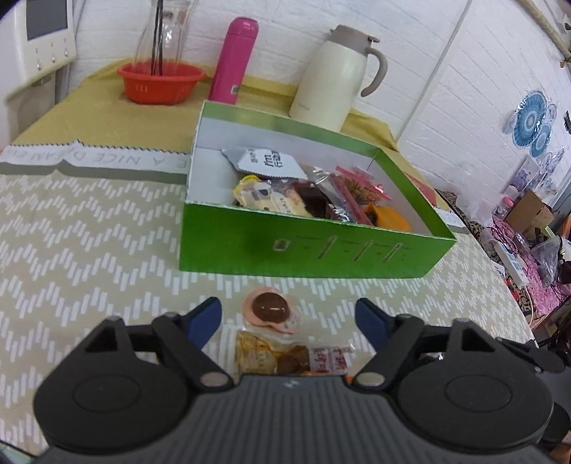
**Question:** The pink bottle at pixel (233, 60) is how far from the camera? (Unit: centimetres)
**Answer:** Roughly 43.9 centimetres.

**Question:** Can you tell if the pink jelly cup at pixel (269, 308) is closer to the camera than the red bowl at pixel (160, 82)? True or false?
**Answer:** true

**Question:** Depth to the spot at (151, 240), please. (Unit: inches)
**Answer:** Close to 8.0 inches.

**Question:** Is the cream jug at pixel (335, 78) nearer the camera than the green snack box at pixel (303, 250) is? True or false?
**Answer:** false

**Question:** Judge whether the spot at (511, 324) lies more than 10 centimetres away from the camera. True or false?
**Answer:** true

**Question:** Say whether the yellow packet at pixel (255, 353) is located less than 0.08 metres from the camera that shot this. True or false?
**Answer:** false

